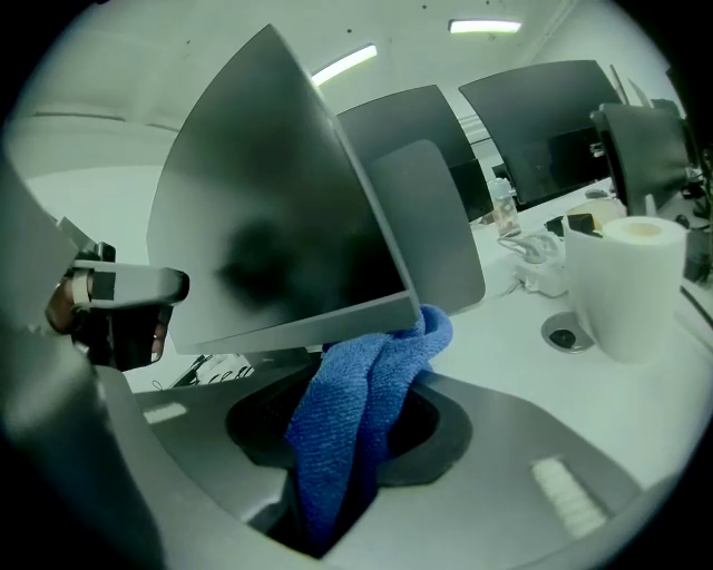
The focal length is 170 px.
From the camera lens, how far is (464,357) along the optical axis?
6.59 inches

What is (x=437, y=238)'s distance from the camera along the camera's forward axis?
0.200 m

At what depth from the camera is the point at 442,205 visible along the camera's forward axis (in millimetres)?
186

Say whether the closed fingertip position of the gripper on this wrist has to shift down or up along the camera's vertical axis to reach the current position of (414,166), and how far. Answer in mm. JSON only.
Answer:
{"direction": "up", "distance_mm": 196}

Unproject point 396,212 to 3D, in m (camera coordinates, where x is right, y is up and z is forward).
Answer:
(0.052, 0.087, 0.202)

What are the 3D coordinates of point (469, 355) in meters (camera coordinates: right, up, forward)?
(0.134, -0.088, 0.165)

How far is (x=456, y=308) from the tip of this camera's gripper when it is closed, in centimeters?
19.4

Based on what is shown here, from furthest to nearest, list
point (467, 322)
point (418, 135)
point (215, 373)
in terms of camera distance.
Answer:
point (215, 373)
point (418, 135)
point (467, 322)

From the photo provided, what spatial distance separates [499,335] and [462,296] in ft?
0.237

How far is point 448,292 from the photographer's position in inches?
8.58

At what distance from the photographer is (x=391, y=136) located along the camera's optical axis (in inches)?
11.97

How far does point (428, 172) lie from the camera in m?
0.178

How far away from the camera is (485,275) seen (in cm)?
30.0

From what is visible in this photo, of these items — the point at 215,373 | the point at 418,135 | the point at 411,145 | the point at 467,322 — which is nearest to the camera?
the point at 411,145

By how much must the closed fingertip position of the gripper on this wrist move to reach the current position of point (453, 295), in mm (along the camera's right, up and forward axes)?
(146, 32, 111)

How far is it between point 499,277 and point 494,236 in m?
0.326

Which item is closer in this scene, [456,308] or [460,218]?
[460,218]

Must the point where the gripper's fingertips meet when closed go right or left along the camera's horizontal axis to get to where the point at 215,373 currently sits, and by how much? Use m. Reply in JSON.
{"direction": "left", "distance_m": 0.441}

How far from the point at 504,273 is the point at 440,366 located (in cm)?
24.2

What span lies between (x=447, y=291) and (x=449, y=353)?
8.4cm

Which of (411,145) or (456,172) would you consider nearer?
(411,145)

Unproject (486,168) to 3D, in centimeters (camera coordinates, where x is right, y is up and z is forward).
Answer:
(227.8, 195.2, 216.0)

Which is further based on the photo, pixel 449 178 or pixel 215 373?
pixel 215 373

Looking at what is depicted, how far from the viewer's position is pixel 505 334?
15.9 cm

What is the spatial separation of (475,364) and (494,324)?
0.070 m

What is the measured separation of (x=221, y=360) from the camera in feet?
1.570

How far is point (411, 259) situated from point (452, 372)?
0.147 metres
